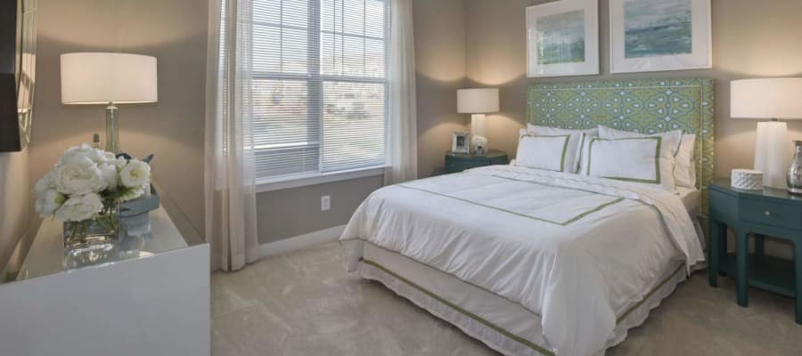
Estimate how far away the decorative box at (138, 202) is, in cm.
166.1
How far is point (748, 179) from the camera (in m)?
2.488
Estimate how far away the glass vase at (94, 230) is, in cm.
139.5
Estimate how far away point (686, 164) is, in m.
3.018
